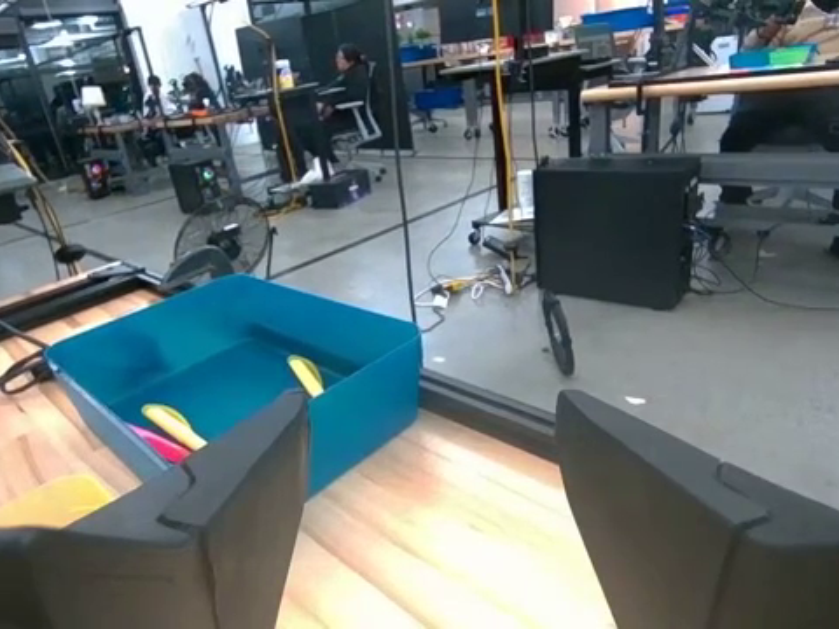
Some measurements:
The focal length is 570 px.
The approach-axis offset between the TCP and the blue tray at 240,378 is 35.8 cm.
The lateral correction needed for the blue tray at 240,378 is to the left.
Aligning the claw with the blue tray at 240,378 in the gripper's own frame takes 13.8 cm left and 17.1 cm down.
